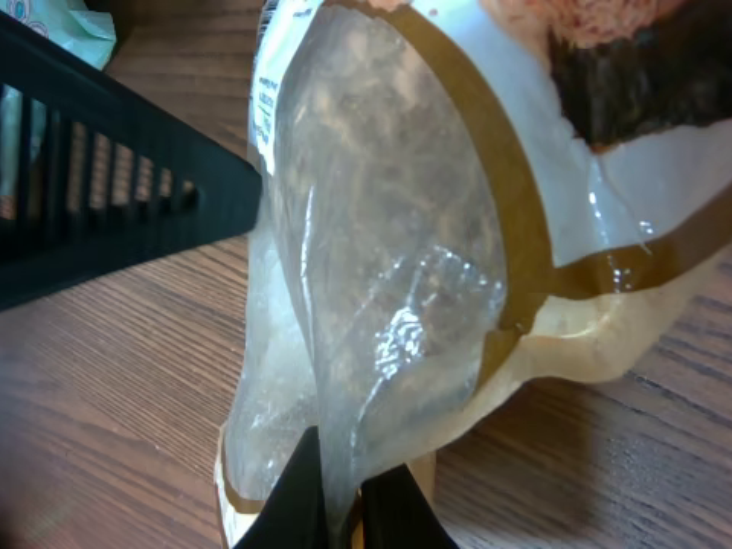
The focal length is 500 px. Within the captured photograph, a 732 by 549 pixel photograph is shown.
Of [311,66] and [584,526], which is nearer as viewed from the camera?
[311,66]

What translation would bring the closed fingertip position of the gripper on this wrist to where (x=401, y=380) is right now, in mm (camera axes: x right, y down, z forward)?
(8, -15, -4)

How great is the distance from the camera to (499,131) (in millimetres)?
119

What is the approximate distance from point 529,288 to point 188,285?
139 mm

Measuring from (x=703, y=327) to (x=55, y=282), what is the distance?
0.473 ft

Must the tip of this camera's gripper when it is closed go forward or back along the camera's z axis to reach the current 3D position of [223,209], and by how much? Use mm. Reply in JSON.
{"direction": "forward", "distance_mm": 20}

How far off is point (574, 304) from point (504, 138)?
4.5 centimetres

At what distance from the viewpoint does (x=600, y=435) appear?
0.446 feet

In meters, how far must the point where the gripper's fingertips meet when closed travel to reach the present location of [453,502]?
0.087

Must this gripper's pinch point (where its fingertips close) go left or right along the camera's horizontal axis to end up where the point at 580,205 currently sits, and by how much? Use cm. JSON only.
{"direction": "right", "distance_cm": 5.2}

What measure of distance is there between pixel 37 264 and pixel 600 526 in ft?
0.519

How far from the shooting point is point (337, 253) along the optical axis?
4.14 inches

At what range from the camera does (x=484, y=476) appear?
6.18 inches

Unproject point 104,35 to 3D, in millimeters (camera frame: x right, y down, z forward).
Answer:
(-95, -87, 177)

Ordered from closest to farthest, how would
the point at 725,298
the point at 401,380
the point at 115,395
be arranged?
1. the point at 401,380
2. the point at 725,298
3. the point at 115,395

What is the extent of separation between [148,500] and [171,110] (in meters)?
0.201

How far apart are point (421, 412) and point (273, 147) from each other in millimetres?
69

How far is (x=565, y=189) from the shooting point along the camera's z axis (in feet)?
0.386

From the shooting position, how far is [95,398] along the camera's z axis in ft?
0.856

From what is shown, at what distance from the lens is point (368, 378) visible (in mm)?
90

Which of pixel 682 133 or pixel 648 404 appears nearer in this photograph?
pixel 682 133

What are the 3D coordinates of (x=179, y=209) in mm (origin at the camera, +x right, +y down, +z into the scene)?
(-42, -15, 110)

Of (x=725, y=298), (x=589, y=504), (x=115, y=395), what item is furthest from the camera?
(x=115, y=395)

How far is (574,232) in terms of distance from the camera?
0.391 feet

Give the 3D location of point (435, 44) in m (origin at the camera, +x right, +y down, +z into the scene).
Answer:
(0.017, -0.056, 0.121)

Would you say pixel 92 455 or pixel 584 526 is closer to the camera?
pixel 584 526

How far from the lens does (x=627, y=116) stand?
110 mm
